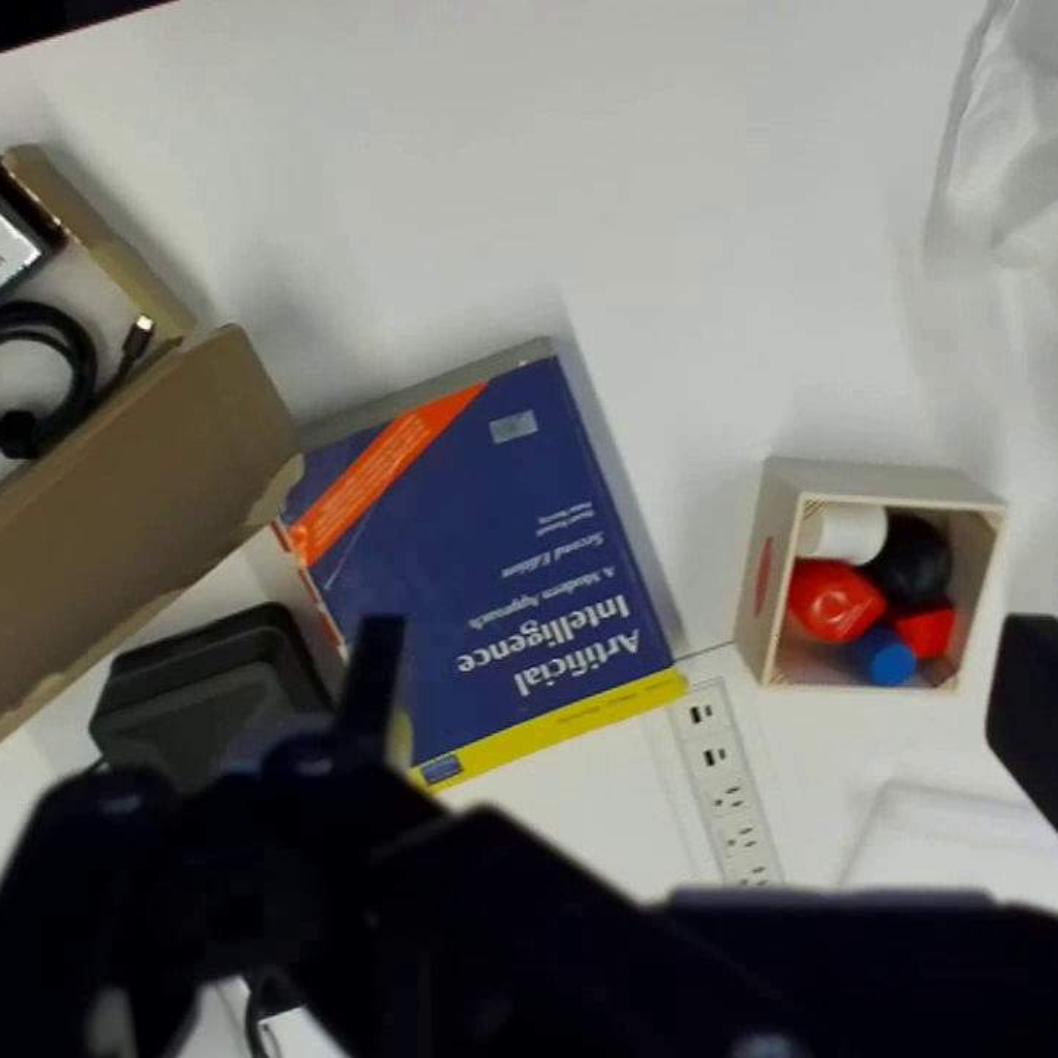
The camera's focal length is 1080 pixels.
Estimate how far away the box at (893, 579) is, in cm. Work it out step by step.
Real size ≈ 14.8 cm
Endpoints: (745, 568), (985, 587)
Size in the image = sqrt((985 - 745)^2 + (587 - 568)^2) = 241 px
Distance from the camera = focal length * real size / size in the image = 1080 * 14.8 / 241 = 66.3 cm
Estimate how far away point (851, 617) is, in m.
0.672
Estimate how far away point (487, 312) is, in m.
0.627
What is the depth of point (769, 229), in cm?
62.3
